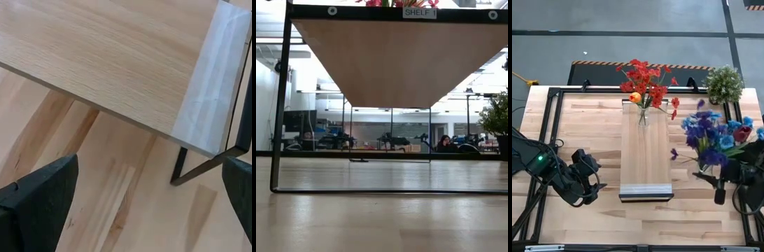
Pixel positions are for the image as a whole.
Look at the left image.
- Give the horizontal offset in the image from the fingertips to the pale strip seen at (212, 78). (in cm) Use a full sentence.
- To line the gripper up with the pale strip seen at (212, 78), it needs to move 6.9 cm right.
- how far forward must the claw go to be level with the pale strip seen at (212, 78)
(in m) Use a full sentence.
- The fingertips would draw even with the pale strip seen at (212, 78) after a forward move of 0.135 m.
